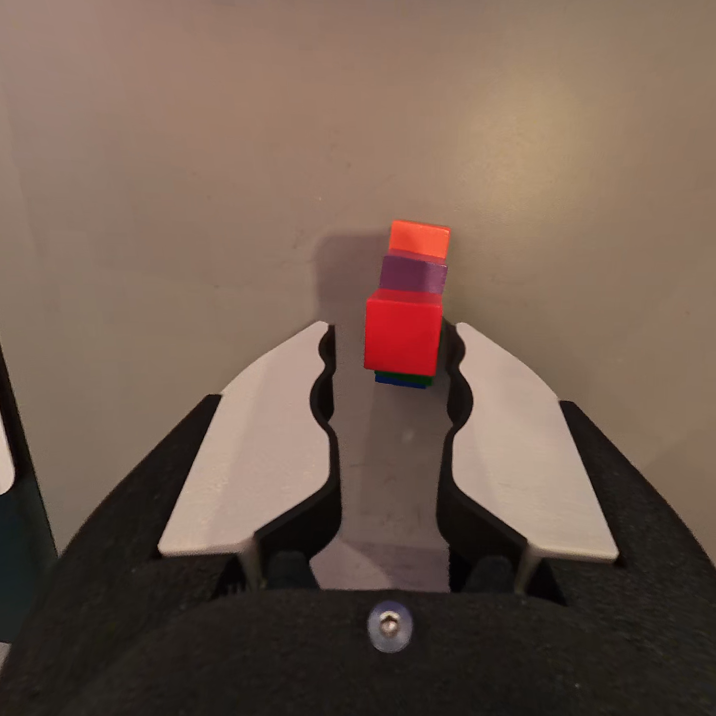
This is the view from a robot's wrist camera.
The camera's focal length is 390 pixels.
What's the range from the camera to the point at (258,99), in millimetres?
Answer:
Estimated at 184 mm.
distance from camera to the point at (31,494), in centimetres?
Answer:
Roughly 30.5 cm from the viewpoint.
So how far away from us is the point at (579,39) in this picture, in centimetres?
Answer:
Somewhere near 15.0 cm.
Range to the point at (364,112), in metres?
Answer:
Roughly 0.176 m from the viewpoint.
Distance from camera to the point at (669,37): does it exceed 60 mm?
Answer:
Yes.
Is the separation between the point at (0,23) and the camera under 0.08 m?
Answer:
No.
